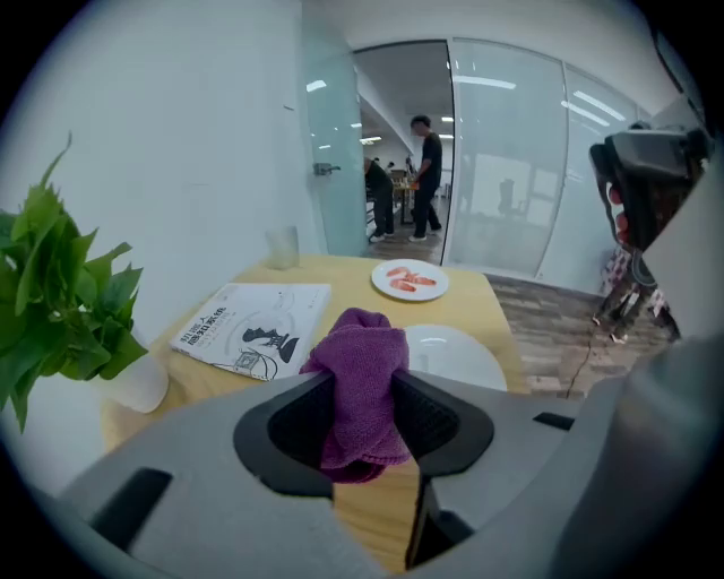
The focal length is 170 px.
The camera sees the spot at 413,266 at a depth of 15 inches.
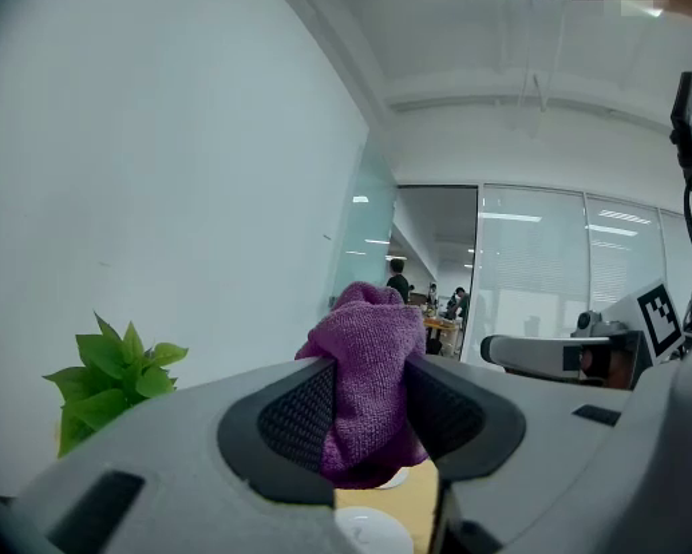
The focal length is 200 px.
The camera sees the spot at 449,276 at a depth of 140 inches.
